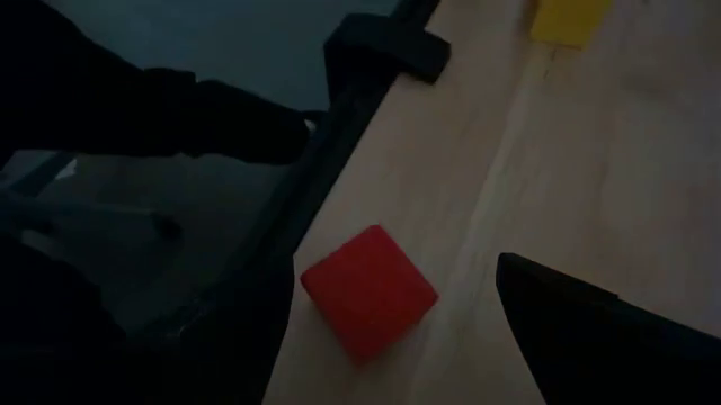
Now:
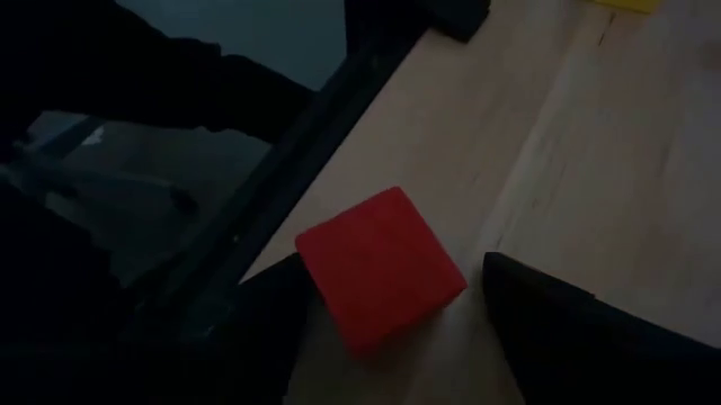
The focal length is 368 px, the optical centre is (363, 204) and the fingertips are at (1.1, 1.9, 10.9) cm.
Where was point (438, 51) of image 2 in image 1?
[410, 91]
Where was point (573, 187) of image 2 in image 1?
[531, 205]
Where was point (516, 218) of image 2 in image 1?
[486, 236]
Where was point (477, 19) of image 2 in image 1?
[440, 64]
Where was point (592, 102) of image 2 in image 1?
[542, 130]
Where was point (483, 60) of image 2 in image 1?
[449, 98]
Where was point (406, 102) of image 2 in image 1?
[386, 141]
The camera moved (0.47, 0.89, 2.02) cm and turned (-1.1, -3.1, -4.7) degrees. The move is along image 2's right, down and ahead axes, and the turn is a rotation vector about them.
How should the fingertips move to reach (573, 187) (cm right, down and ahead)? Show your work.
In image 1: (531, 205)
Lens distortion: small
Without the rotation = (531, 205) rotated by (1.1, 3.1, 4.7) degrees = (555, 213)
Parallax in y = 213 − 187 = 26 px
Pixels from centre = 213 − 204 = 9 px
Depth = (focal length × move down − pixels from centre × move ahead) ÷ parallax = (368 × 0.89 − 9 × 2.02) ÷ 26 = (327.52 − 18.18) ÷ 26 = 309.34 ÷ 26 = 11.9 cm
Right of the camera = (x − centre x) × depth ÷ focal length = (573 − 363) × 11.9 ÷ 368 = 6.8 cm
Down from the camera = (y − centre y) × depth ÷ focal length = (187 − 204) × 11.9 ÷ 368 = -0.5 cm
Offset = (right, down, depth) − fingertips = (6.8, -0.5, 11.9) − (1.1, 1.9, 10.9) = (5.7, -2.4, 1.0) cm
If I closed now, would that point be between the fingertips? no
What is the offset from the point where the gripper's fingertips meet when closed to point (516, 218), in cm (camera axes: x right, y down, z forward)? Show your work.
In image 1: (486, 236)
Lens distortion: small
Without the rotation = (486, 236) rotated by (1.1, 3.1, 4.7) degrees = (505, 240)
Parallax in y = 240 − 218 = 22 px
Pixels from centre = 240 − 204 = 36 px
Depth = (focal length × move down − pixels from centre × move ahead) ÷ parallax = (368 × 0.89 − 36 × 2.02) ÷ 22 = (327.52 − 72.72) ÷ 22 = 254.8 ÷ 22 = 11.6 cm
Right of the camera = (x − centre x) × depth ÷ focal length = (516 − 363) × 11.6 ÷ 368 = 4.8 cm
Down from the camera = (y − centre y) × depth ÷ focal length = (218 − 204) × 11.6 ÷ 368 = 0.4 cm
Offset = (right, down, depth) − fingertips = (4.8, 0.4, 11.6) − (1.1, 1.9, 10.9) = (3.7, -1.5, 0.7) cm
If I closed now, would that point be between the fingertips? maybe
